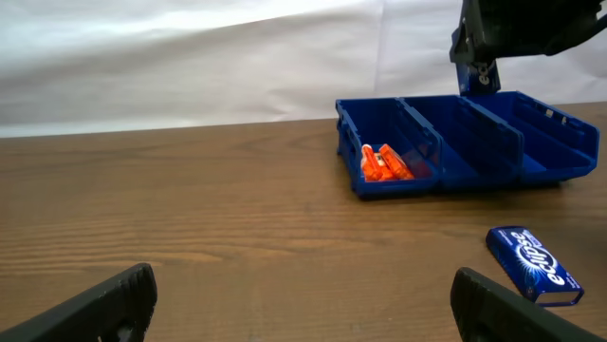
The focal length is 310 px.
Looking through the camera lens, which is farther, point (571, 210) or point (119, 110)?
point (119, 110)

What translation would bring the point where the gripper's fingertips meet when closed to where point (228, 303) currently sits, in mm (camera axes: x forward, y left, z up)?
(178, 62, -82)

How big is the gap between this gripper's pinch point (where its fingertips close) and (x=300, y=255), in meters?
0.231

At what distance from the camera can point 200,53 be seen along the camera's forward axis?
53.4cm

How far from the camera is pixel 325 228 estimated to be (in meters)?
0.355

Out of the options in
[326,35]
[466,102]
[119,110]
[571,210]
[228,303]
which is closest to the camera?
[228,303]

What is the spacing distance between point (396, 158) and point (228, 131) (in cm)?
31.8

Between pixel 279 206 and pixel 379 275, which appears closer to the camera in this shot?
pixel 379 275

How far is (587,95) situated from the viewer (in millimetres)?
645

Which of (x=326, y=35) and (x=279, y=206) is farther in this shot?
(x=326, y=35)

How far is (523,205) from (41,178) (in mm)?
671

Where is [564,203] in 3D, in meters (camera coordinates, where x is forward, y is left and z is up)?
(0.378, -0.333, -0.040)

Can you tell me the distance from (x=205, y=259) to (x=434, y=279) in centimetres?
22.8

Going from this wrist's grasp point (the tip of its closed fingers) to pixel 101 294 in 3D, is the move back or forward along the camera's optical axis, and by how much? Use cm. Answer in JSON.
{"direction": "back", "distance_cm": 2.0}

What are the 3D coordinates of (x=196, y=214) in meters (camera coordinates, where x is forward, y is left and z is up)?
(0.382, 0.124, -0.053)

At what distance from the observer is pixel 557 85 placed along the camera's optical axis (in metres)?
0.626

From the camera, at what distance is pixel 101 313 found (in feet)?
0.249

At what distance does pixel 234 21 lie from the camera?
20.12 inches

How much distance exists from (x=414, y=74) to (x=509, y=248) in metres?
0.394

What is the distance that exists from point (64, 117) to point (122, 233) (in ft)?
1.193

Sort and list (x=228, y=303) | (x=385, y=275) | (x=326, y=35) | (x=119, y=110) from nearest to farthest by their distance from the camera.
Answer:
(x=228, y=303) < (x=385, y=275) < (x=326, y=35) < (x=119, y=110)

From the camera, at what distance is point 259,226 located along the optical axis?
0.361 m

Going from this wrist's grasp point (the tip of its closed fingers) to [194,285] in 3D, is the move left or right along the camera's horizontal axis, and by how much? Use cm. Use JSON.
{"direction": "left", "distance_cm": 9.7}

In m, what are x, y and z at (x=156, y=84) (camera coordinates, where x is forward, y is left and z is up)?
(0.555, 0.255, 0.159)

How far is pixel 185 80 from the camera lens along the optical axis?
55.6 centimetres

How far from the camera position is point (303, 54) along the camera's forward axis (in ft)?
1.797

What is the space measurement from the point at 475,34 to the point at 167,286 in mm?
363
